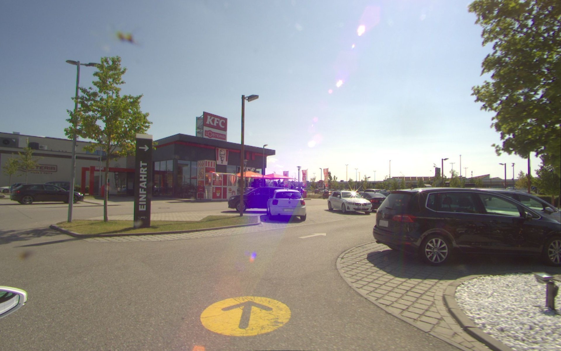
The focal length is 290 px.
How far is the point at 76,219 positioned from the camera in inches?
463

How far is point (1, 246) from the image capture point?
6.82 m

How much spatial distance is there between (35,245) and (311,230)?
25.8 feet

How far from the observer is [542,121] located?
3.19m

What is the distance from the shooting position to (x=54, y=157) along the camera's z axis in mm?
50301

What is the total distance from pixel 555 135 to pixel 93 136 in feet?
42.4

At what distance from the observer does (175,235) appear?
8.84 m

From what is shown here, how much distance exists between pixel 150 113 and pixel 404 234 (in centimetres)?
1009

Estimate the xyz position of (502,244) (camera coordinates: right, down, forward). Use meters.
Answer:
(4.50, 1.26, 5.84)

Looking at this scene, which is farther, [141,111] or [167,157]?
[167,157]

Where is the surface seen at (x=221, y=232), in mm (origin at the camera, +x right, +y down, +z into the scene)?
(-1977, 1654, 9555)

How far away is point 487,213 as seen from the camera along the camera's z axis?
233 inches

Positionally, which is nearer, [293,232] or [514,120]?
[514,120]

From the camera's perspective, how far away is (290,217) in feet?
50.2

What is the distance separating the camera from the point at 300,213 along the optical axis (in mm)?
13262

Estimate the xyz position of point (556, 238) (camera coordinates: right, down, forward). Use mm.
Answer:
(5722, 1152, 5960)

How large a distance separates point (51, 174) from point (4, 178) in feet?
19.6

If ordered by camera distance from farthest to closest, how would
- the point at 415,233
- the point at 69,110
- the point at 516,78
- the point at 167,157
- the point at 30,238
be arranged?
the point at 167,157
the point at 69,110
the point at 30,238
the point at 415,233
the point at 516,78

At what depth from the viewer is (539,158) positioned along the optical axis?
3247 mm

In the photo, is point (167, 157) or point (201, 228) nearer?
point (201, 228)

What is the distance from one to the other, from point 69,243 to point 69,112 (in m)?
5.18

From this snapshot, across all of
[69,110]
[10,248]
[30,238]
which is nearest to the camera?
[10,248]

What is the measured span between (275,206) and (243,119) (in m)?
4.56
